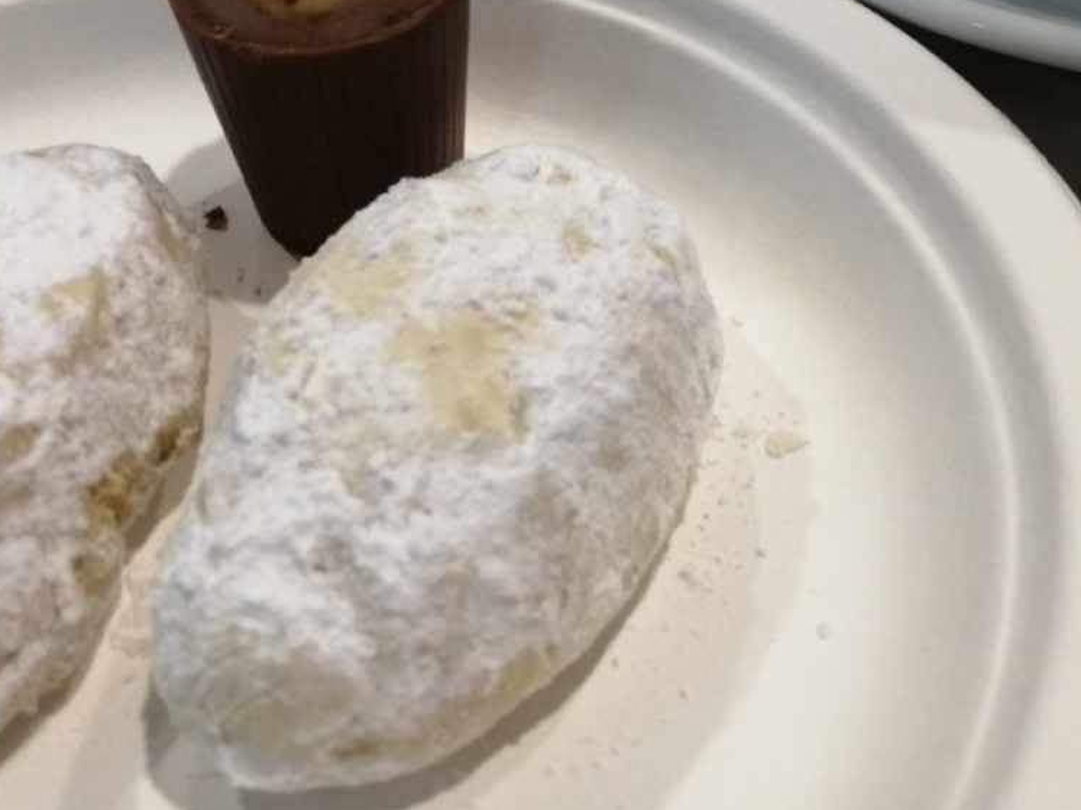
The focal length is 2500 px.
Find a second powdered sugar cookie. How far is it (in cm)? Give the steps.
Location: (439, 470)
Edge pixels: (227, 776), (633, 187)
Span in the image = √((633 − 227)² + (776 − 187)²) = 715 px
True span ≈ 6.8 cm
Depth = focal length × true span / span in the image = 2500 × 6.8 / 715 = 23.8 cm
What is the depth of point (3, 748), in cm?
23.9
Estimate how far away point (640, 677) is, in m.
0.245
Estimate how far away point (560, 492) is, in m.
0.237
